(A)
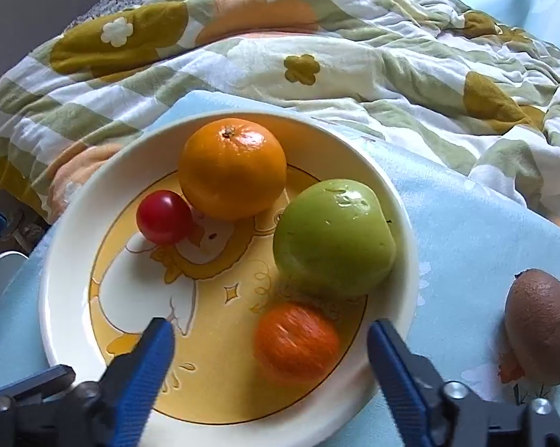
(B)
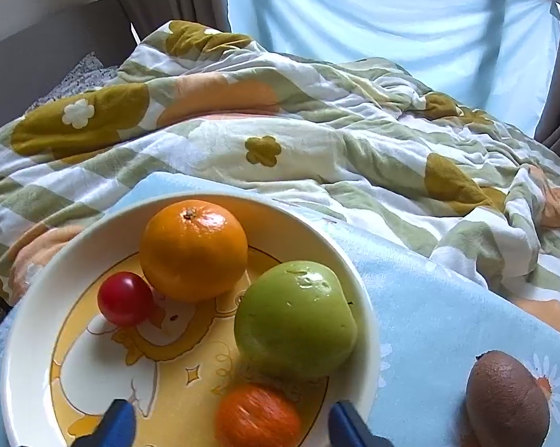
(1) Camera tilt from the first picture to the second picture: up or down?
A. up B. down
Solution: A. up
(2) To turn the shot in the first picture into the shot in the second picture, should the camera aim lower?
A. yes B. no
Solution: B. no
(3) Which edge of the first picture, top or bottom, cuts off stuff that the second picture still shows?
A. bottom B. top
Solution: B. top
